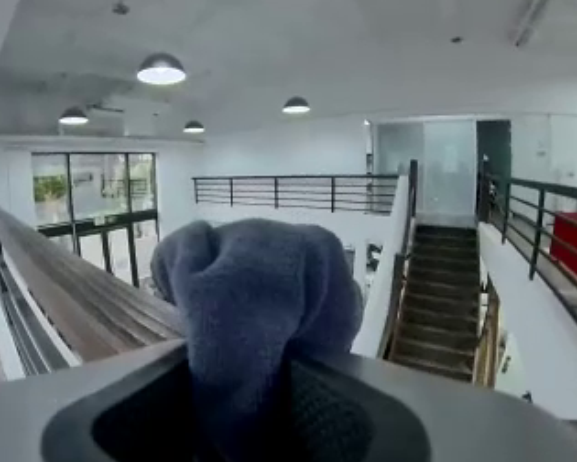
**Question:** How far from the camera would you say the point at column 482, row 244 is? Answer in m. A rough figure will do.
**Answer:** It's 4.61 m away.

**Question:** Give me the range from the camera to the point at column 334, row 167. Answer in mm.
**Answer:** The camera is 6620 mm from the point at column 334, row 167.

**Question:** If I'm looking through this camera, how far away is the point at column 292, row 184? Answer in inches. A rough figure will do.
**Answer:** About 280 in.

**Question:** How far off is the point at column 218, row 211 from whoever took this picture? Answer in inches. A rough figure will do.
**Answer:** 328 in, roughly.

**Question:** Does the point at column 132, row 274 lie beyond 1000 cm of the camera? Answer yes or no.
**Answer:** No

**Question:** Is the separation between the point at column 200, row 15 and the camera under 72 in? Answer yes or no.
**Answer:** No

